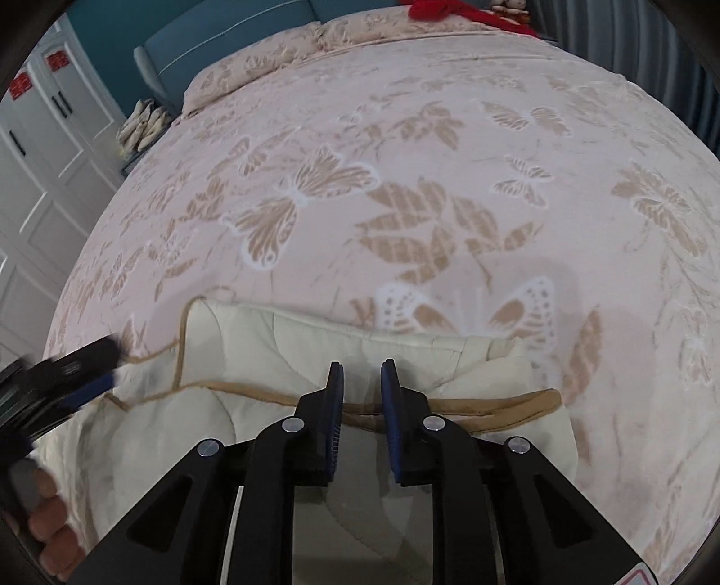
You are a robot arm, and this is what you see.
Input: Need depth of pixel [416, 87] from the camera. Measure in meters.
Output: Roughly 0.336 meters.
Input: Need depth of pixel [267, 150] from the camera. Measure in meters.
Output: Roughly 0.329 meters.
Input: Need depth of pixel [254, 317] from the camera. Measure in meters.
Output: Roughly 0.157 meters.
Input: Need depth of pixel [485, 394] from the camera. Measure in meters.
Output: Roughly 0.110 meters.
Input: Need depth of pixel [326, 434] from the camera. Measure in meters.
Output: Roughly 0.075 meters.
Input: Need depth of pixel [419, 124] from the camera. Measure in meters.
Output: Roughly 0.264 meters.
